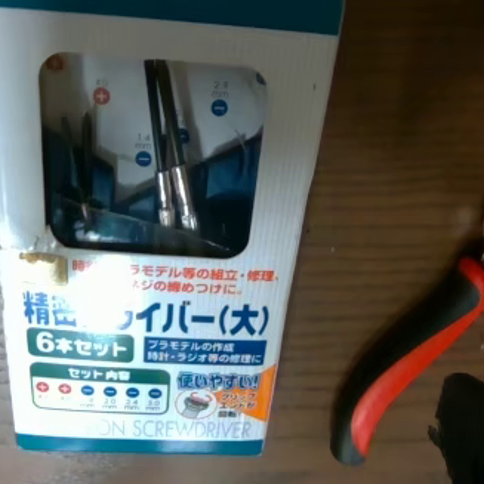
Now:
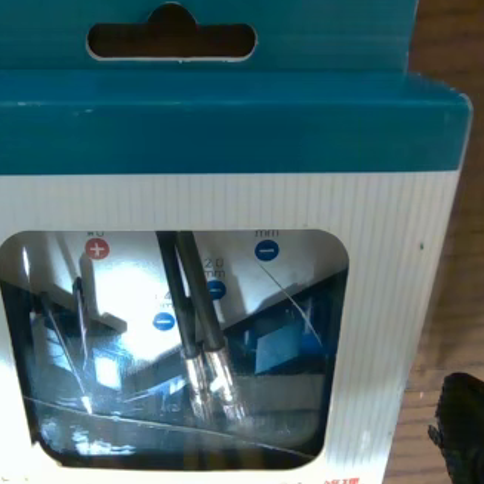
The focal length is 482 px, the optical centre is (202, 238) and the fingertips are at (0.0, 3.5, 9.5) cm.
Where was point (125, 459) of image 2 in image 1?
[108, 244]
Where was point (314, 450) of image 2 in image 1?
[241, 246]
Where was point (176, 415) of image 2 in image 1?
[147, 214]
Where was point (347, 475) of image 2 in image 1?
[265, 268]
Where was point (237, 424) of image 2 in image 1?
[189, 226]
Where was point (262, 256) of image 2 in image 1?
[216, 112]
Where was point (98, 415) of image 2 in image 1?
[93, 208]
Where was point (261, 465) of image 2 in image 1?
[202, 253]
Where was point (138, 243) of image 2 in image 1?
[130, 94]
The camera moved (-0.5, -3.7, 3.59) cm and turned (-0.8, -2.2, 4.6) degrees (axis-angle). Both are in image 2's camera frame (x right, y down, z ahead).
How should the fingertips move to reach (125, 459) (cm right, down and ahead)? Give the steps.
In image 1: (108, 244)
Lens distortion: small
Corrected for the turn = (108, 244) rotated by (0.8, 2.2, -4.6) degrees = (128, 244)
Shift in y = 244 - 459 = -215 px
Pixels from centre = 244 - 238 = 6 px
Depth = (focal length * move down - pixels from centre * move ahead) / shift = (482 * (-3.7) - 6 * 3.59) / (-215) = (-1783.4 - 21.54) / (-215) = -1804.94 / (-215) = 8.4 cm
Right of the camera = (x - centre x) * depth / focal length = (125 - 202) * 8.4 / 482 = -1.3 cm
Down from the camera = (y - centre y) * depth / focal length = (459 - 238) * 8.4 / 482 = 3.9 cm
From the fingertips = (right, down, depth) - fingertips = (-1.3, 3.9, 8.4) - (0.0, 3.5, 9.5) = (-1.3, 0.4, -1.1) cm
Between the fingers? yes
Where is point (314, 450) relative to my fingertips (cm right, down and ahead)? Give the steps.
In image 1: (241, 246)
Lens distortion: small
Corrected for the turn = (241, 246) rotated by (0.8, 2.2, -4.6) degrees = (260, 235)
Shift in y = 235 - 450 = -215 px
Pixels from centre = 235 - 238 = -3 px
Depth = (focal length * move down - pixels from centre * move ahead) / shift = (482 * (-3.7) - (-3) * 3.59) / (-215) = (-1783.4 - (-10.77)) / (-215) = -1772.63 / (-215) = 8.2 cm
Right of the camera = (x - centre x) * depth / focal length = (314 - 202) * 8.2 / 482 = 1.9 cm
Down from the camera = (y - centre y) * depth / focal length = (450 - 238) * 8.2 / 482 = 3.6 cm
From the fingertips = (right, down, depth) - fingertips = (1.9, 3.6, 8.2) - (0.0, 3.5, 9.5) = (1.9, 0.1, -1.3) cm
Between the fingers? yes
